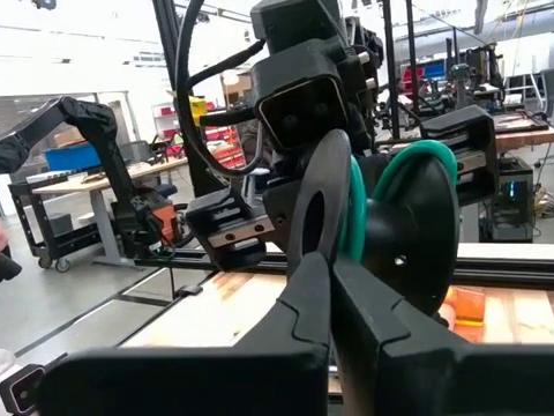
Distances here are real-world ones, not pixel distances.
Distance of the spot at pixel 133,120 relative to the spot at pixel 270,65? A rough figure will do. -> 5.6 m
Give the depth of the spot at pixel 133,120 relative to the camera. A rough figure will do. -> 5.3 m
Report the depth difference of the spot at pixel 22,99 with respect to the spot at pixel 501,325. A rough figure will do. -> 4.3 m
Measure the spot at pixel 501,325 to the spot at pixel 22,99, straight line. A rough figure will do. -> 5.7 m
need distance the spot at pixel 439,164 to the spot at pixel 80,217
A rough figure will do. -> 4.3 m
Looking at this photo, is the spot at pixel 15,88 farther from the camera than the spot at pixel 270,65? -> Yes
Please report the distance between the lens and the spot at pixel 80,217. A rough figure will do. -> 3.9 m
